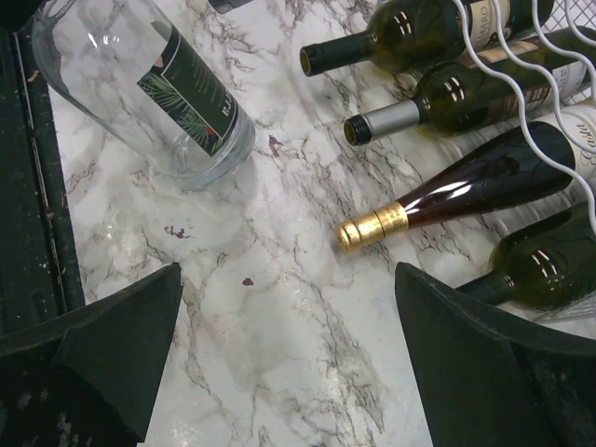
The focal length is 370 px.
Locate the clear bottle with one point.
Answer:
[150,84]

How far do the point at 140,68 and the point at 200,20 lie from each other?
0.822ft

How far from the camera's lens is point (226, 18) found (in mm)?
440

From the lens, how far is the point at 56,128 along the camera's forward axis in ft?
1.22

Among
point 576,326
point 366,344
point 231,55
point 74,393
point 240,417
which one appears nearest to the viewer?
point 74,393

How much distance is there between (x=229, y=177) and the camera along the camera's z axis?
14.54 inches

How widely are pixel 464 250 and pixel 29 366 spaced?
36.8 centimetres

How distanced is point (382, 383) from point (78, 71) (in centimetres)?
32.6

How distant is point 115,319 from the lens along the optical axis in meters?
0.10

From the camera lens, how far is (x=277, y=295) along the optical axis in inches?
13.15

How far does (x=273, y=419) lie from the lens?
0.30m

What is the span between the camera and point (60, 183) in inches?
13.92

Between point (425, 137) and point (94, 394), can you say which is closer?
point (94, 394)

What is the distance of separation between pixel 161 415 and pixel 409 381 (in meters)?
0.21

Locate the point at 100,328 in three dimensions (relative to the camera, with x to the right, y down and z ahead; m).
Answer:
(-0.050, 0.025, 0.090)

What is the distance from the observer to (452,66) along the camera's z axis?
35.6 centimetres

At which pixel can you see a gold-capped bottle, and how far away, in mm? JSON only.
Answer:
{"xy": [466, 191], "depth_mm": 330}

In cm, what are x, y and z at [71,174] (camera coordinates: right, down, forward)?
(-22.5, -5.1, 35.5)

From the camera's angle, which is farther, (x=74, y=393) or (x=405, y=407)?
(x=405, y=407)
